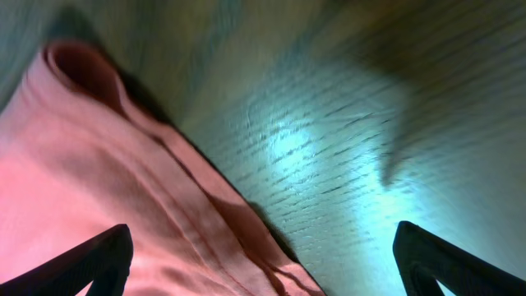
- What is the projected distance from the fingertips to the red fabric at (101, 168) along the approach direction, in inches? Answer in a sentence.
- The approach-axis offset between the TCP and the red fabric at (101, 168) is 1.6 inches.
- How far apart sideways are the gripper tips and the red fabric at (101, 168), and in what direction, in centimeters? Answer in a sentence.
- The side-to-side move that centers the gripper on the red fabric at (101, 168) is 7.8 centimeters left.
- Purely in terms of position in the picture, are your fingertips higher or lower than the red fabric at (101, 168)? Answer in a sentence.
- In the picture, the fingertips appear lower than the red fabric at (101, 168).
